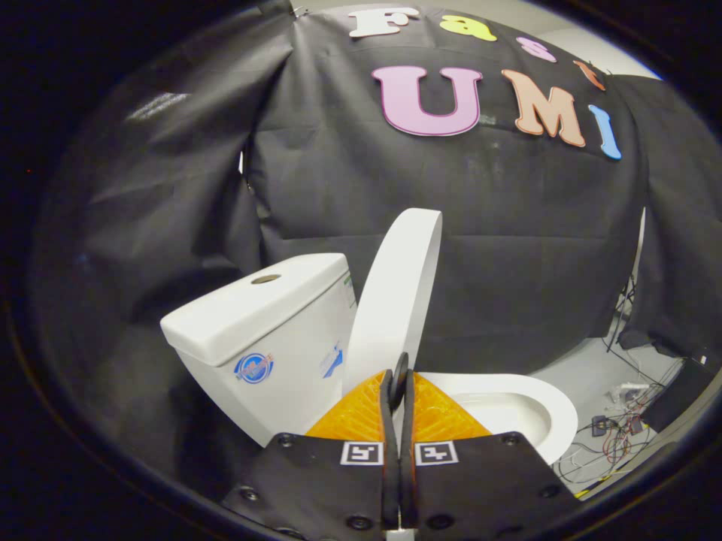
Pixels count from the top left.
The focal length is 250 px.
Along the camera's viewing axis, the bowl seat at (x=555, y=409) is 10.2 inches out.
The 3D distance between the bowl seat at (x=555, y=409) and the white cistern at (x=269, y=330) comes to 18.8 inches.
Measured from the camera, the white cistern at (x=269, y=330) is 9.8 inches away.
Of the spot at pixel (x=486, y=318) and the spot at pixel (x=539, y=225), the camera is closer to the spot at pixel (x=539, y=225).
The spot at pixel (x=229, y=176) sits 18.7 inches from the camera.
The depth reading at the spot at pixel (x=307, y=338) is 12.6 inches.
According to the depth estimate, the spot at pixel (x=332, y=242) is 25.4 inches from the camera.
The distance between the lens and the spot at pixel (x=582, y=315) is 25.4 inches.
